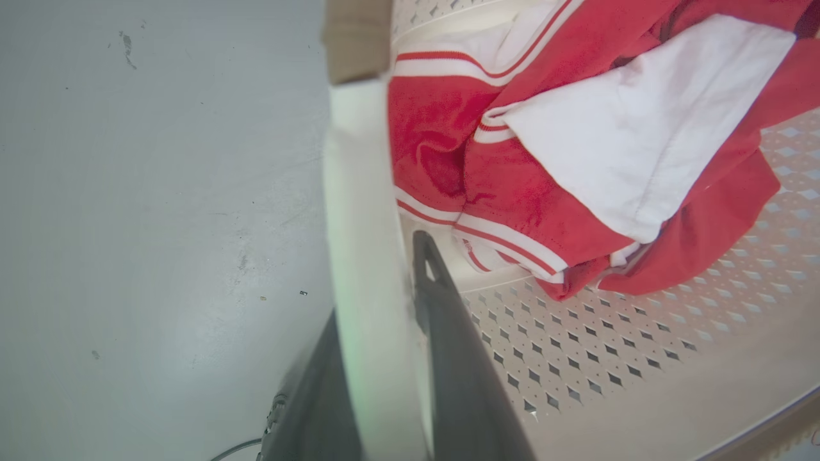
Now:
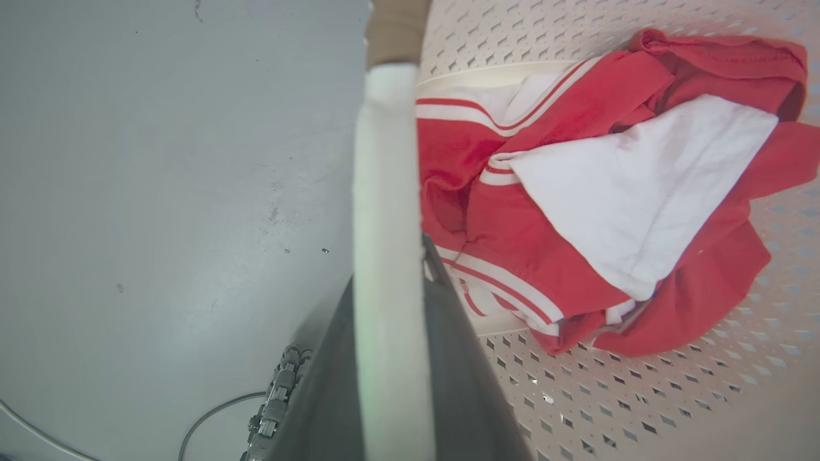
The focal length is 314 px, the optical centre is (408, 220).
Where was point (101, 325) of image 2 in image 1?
[84, 392]
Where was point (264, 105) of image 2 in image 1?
[217, 149]
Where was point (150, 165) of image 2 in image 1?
[105, 226]
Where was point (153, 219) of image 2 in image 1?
[117, 281]
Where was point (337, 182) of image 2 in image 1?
[307, 221]
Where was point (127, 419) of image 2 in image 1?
out of view
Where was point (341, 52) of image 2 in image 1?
[293, 81]
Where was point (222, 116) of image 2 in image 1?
[173, 166]
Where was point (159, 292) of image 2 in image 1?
[136, 354]
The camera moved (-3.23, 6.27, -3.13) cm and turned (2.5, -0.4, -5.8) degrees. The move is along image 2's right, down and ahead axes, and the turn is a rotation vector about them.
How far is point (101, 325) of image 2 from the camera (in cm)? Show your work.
Same point in image 1: (84, 392)
Lens distortion: too large to triangulate
Depth by eye ≈ 45.3 cm
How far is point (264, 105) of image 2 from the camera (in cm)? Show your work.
Same point in image 1: (217, 149)
Lens distortion: small
Without the rotation = (217, 149) rotated by (-2.5, 0.4, 5.8) degrees = (229, 145)
Disparity in y = 145 - 105 = 40 px
Pixels from centre = 145 - 220 = -75 px
Depth = (focal length × move down - pixels from centre × move ahead) / disparity = (314 × 6.27 - (-75) × (-3.13)) / 40 = (1968.78 - 234.75) / 40 = 1734.03 / 40 = 43.4 cm
